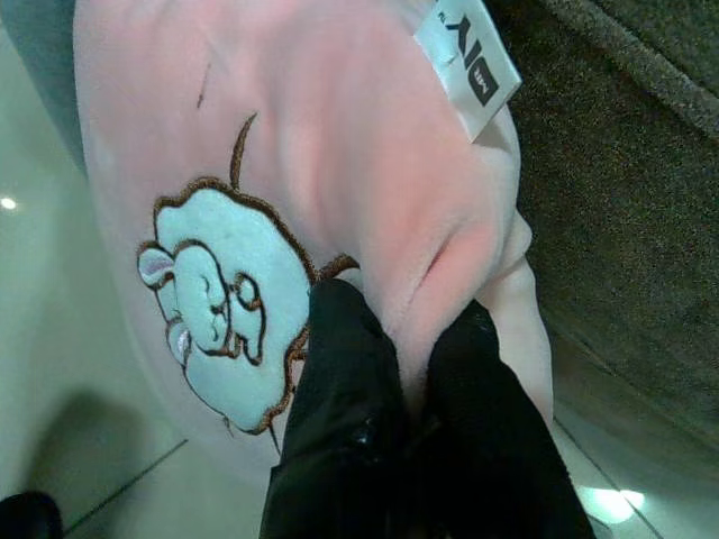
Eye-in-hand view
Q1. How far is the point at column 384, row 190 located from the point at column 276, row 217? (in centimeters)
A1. Roughly 4.4 cm.

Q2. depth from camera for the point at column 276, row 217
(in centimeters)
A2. Roughly 11.4 cm.

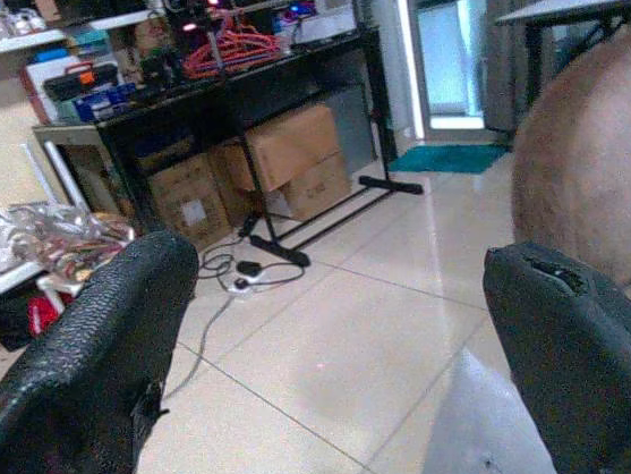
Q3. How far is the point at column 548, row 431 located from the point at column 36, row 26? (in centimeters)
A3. Roughly 240.2 cm.

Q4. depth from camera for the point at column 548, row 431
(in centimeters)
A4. Roughly 8.2 cm.

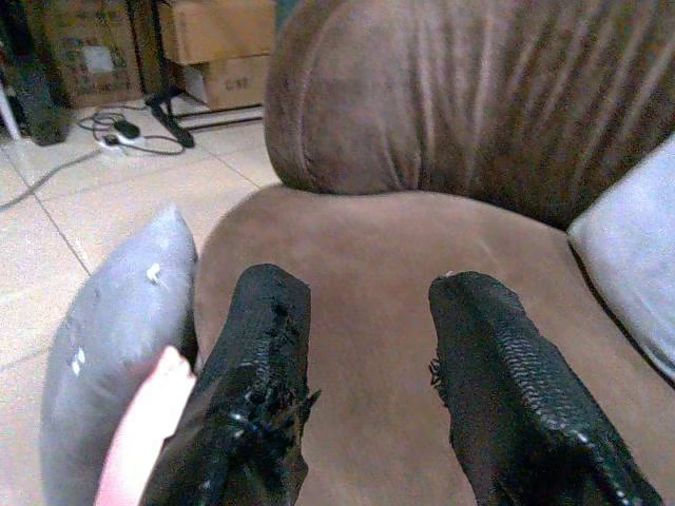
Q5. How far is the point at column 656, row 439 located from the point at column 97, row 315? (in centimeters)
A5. Roughly 51.8 cm.

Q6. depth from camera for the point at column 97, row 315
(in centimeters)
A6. Roughly 44.8 cm.

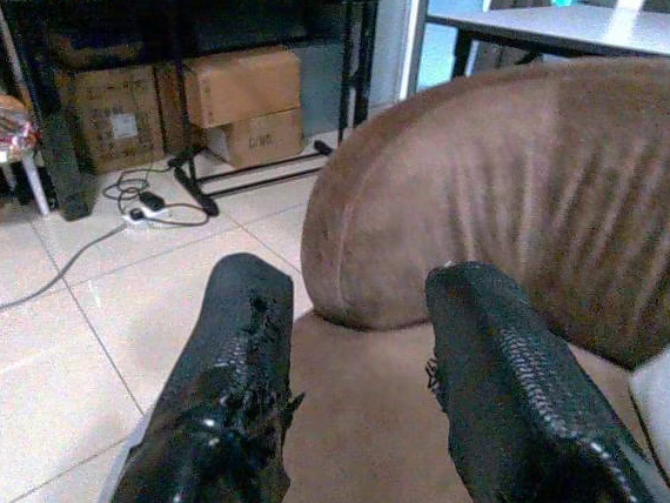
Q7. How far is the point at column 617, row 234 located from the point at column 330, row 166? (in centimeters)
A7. Roughly 37.5 cm.

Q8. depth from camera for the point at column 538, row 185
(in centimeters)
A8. Roughly 63.4 cm.

